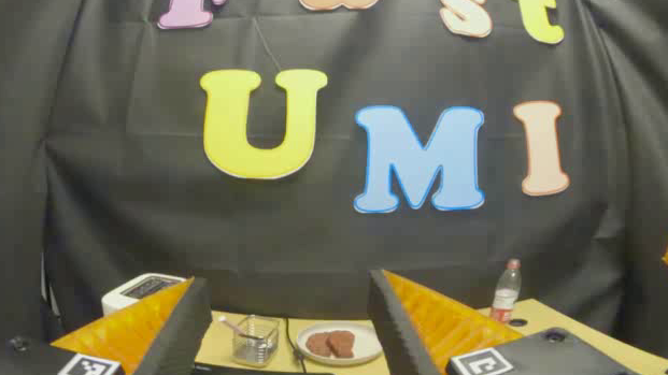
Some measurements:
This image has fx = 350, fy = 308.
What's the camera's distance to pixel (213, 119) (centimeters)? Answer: 87.3
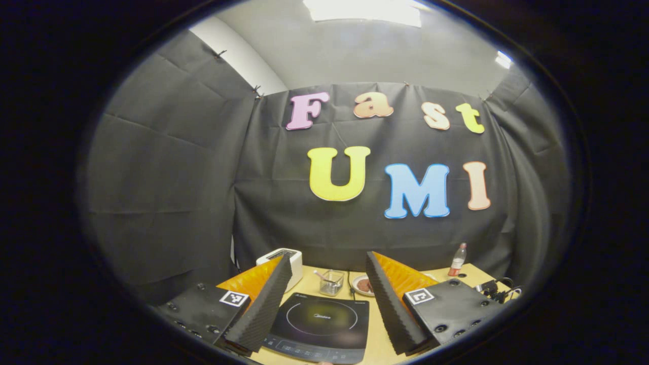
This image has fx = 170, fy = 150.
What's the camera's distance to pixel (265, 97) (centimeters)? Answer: 116.3
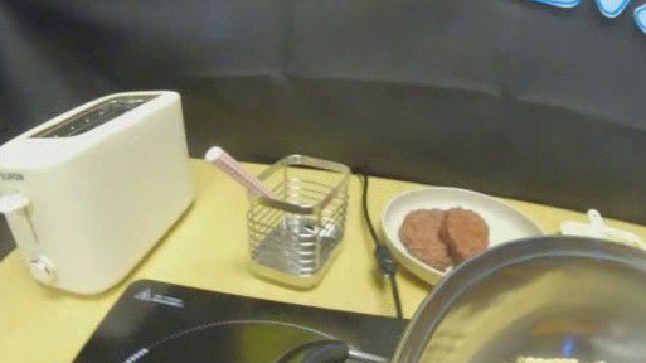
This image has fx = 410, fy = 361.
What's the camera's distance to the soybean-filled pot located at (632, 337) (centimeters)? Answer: 19.1
